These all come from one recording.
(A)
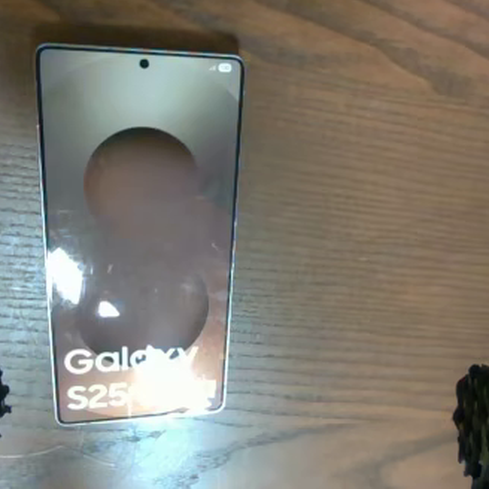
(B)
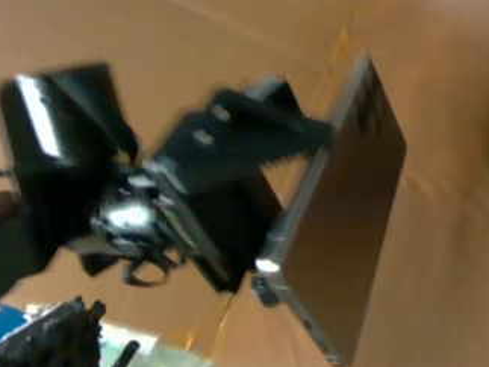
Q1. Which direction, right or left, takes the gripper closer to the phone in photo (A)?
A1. Left

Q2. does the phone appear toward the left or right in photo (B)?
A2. Right

